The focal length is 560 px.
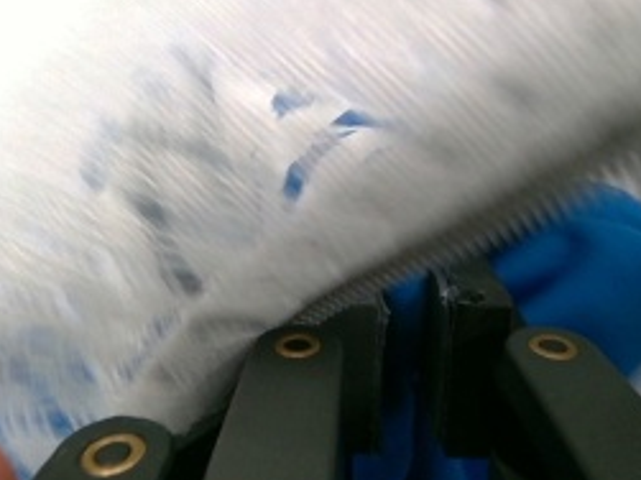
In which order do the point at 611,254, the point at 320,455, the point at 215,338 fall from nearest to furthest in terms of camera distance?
the point at 320,455 < the point at 215,338 < the point at 611,254

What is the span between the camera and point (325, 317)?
86 mm

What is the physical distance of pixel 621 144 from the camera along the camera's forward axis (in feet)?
0.28

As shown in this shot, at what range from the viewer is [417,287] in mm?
91

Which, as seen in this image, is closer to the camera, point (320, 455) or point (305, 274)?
point (320, 455)

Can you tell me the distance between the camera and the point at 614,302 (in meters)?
0.10

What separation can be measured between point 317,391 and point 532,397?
0.97 inches

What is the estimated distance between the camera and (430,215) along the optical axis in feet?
0.29

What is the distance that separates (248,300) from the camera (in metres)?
0.09

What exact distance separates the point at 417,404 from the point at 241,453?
0.04 meters

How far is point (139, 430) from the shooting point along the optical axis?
64 millimetres

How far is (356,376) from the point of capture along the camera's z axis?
0.08 metres

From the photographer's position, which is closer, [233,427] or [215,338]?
[233,427]

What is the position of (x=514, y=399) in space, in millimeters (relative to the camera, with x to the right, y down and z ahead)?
(24, 20, 67)

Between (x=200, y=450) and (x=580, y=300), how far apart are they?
77 millimetres

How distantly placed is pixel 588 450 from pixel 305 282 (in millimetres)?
46

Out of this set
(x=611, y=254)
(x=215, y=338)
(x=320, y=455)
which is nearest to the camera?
(x=320, y=455)

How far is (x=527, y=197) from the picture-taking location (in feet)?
0.29

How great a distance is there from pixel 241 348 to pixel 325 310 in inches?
0.55

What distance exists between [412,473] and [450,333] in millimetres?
32

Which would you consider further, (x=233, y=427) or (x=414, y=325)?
(x=414, y=325)

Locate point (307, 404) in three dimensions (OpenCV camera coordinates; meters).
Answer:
(-0.001, 0.019, 0.062)

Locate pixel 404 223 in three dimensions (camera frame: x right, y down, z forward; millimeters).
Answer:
(14, -3, 89)
